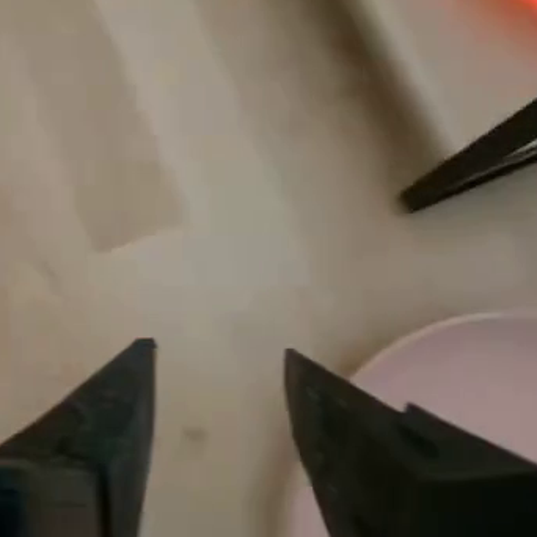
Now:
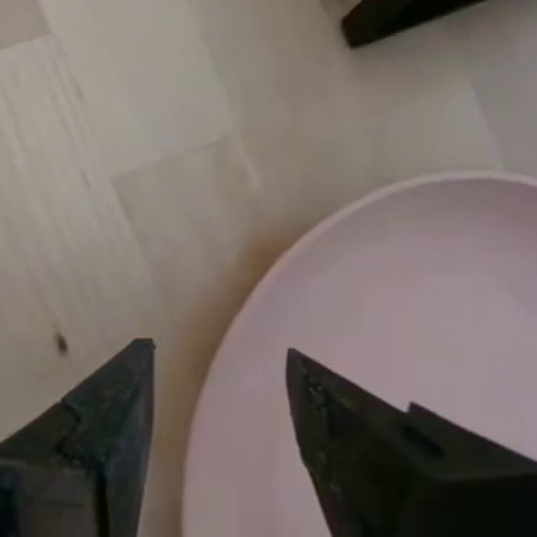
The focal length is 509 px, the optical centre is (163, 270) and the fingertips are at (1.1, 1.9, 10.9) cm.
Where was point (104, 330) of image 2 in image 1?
[227, 423]
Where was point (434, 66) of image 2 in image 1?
[476, 223]
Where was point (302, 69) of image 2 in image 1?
[368, 233]
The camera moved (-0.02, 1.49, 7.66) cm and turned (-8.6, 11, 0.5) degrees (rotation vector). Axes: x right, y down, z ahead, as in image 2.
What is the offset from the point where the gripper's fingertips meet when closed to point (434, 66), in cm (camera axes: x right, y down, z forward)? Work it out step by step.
In image 1: (476, 223)
Lens distortion: small
With the camera's turn undone = (476, 223) rotated by (8.6, -11, -0.5) degrees = (359, 150)
Shift in y = 150 - 66 = 84 px
Pixels from centre = 150 - 270 = -120 px
Depth = (focal length × move down - pixels from centre × move ahead) / shift = (509 × 1.49 - (-120) × 7.66) / 84 = (758.41 - (-919.2)) / 84 = 1677.61 / 84 = 20.0 cm
Right of the camera ≈ 10.8 cm
Down from the camera ≈ -8.1 cm
From the fingertips = (right, down, depth) - fingertips = (10.8, -8.1, 20.0) - (1.1, 1.9, 10.9) = (9.7, -10.0, 9.1) cm
Would closing now pinch that exact spot? no
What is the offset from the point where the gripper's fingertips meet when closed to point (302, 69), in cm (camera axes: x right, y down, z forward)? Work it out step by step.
In image 1: (368, 233)
Lens distortion: small
With the camera's turn undone = (368, 233) rotated by (8.6, -11, -0.5) degrees = (264, 158)
Shift in y = 158 - 69 = 89 px
Pixels from centre = 158 - 270 = -112 px
Depth = (focal length × move down - pixels from centre × move ahead) / shift = (509 × 1.49 - (-112) × 7.66) / 89 = (758.41 - (-857.92)) / 89 = 1616.33 / 89 = 18.2 cm
Right of the camera = (x - centre x) × depth / focal length = (302 - 163) × 18.2 / 509 = 5.0 cm
Down from the camera = (y - centre y) × depth / focal length = (69 - 270) × 18.2 / 509 = -7.2 cm
From the fingertips = (right, down, depth) - fingertips = (5.0, -7.2, 18.2) - (1.1, 1.9, 10.9) = (3.9, -9.1, 7.3) cm
Would closing now pinch that exact spot? no
